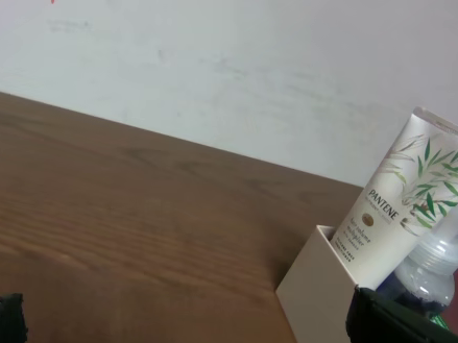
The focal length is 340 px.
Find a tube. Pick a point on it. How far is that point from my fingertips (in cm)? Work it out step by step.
Where the fingertips would meet: pixel (176, 307), depth ~ 9.5 cm
Tube: pixel (440, 160), depth ~ 22.1 cm
Ahead = object depth - fingertip depth = 22.1 - 9.5 = 12.6 cm
Right of the fingertips ~ 17.3 cm
Down from the fingertips ~ -5.2 cm
Straight-line distance = sqrt(ahead**2 + right**2 + down**2) = sqrt(12.6**2 + 17.3**2 + (-5.2)**2) = 22.0 cm
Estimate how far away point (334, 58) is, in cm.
54.0
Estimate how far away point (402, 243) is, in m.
0.239
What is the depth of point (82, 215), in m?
0.373
